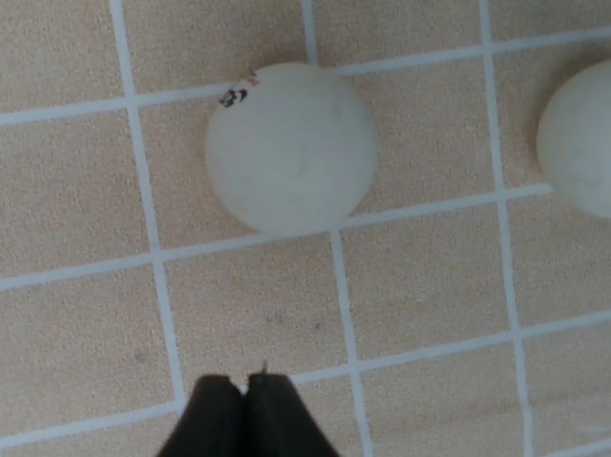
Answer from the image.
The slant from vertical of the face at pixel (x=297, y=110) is 60 degrees.
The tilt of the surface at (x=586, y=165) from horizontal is 55 degrees.
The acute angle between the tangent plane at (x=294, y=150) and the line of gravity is 75 degrees.
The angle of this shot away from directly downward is 18 degrees.
